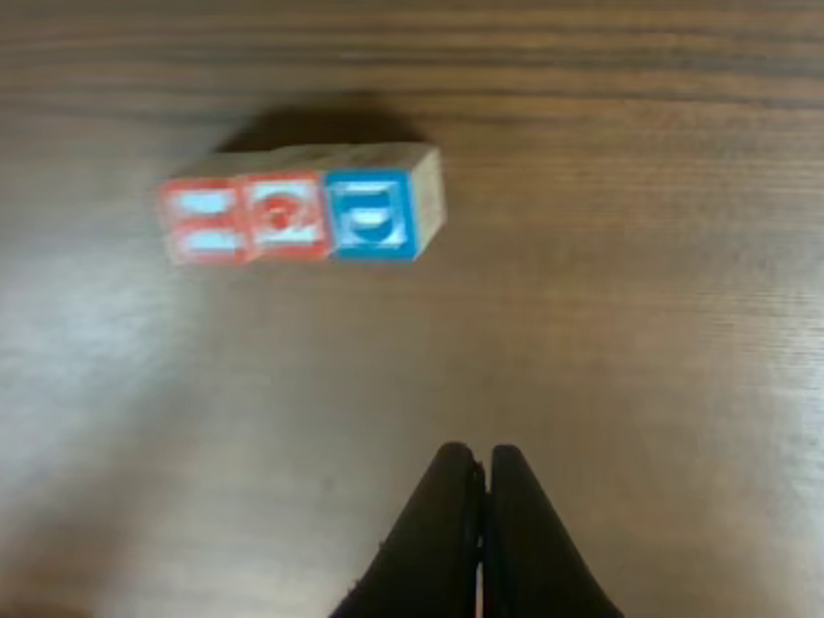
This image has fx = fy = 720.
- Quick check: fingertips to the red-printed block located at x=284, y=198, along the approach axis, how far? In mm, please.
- Approx. 131 millimeters.
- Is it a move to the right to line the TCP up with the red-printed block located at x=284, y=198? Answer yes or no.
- No
